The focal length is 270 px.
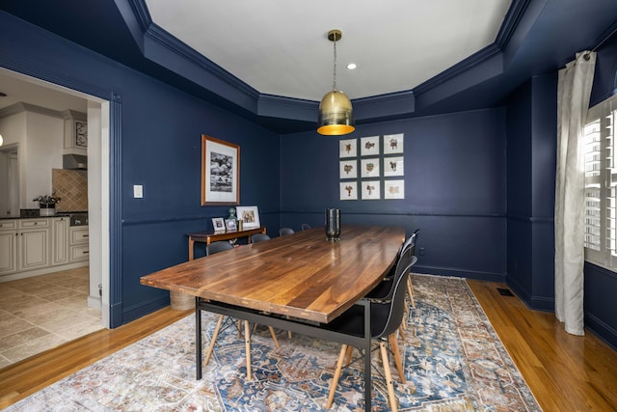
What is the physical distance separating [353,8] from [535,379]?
302cm

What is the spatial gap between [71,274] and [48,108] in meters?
2.85

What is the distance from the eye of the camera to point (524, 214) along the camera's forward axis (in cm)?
317

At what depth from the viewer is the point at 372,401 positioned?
1547 millimetres

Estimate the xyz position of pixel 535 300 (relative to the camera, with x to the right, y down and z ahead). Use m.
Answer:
(2.43, 1.01, 2.91)

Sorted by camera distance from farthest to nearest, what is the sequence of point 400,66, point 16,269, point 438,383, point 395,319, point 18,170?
point 18,170 > point 16,269 > point 400,66 > point 438,383 > point 395,319

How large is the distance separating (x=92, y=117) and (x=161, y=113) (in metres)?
0.68

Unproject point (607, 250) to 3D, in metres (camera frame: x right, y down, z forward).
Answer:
(2.40, 0.36, 2.18)

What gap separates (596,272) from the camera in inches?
91.8

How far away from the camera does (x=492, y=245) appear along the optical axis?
3988 mm

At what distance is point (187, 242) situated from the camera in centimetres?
338

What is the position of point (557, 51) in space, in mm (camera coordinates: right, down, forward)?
(2200, -1362, 2396)

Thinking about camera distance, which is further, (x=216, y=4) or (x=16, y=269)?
(x=16, y=269)

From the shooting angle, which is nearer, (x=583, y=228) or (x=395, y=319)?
(x=395, y=319)

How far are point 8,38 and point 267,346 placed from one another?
2930 mm

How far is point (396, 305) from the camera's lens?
1.38m

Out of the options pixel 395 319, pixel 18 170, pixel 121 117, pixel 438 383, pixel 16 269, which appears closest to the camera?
pixel 395 319

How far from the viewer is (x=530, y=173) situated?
9.81ft

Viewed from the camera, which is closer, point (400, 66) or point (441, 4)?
point (441, 4)

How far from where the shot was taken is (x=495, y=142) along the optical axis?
3.94 m

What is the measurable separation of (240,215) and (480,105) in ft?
12.5

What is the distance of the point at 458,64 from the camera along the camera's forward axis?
3.23m

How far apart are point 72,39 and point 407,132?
13.8ft
